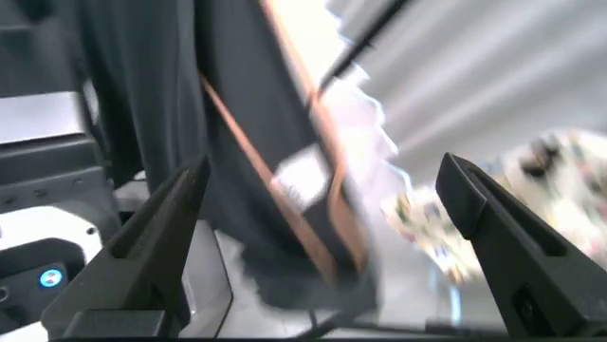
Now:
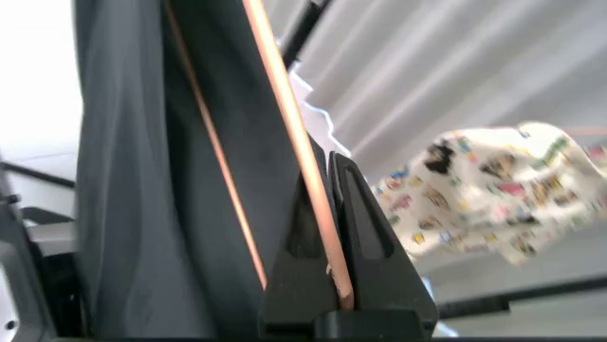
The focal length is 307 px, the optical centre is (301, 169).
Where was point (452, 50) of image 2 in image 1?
[537, 54]
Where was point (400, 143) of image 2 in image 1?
[455, 146]
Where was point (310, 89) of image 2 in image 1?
[366, 77]
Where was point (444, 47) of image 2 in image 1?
[527, 50]
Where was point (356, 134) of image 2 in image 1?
[407, 128]
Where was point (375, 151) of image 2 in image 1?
[425, 150]
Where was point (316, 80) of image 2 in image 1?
[373, 67]
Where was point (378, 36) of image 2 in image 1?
[451, 28]
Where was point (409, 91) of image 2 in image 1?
[476, 92]
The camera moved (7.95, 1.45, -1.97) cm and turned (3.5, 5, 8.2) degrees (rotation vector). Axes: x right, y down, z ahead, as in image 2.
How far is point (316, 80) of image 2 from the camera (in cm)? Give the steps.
Match in image 1: (373, 67)
Lens distortion: small
Without the rotation = (373, 67) rotated by (-3.5, -5, -8.2) degrees = (331, 82)
Parallax in x = 331 − 316 = 15 px
Pixels from centre = 331 − 301 = 30 px
Depth = (focal length × move right − pixels from centre × move ahead) ÷ parallax = (307 × 7.95 − 30 × (-1.97)) ÷ 15 = (2440.65 − (-59.1)) ÷ 15 = 2499.75 ÷ 15 = 166.7 cm
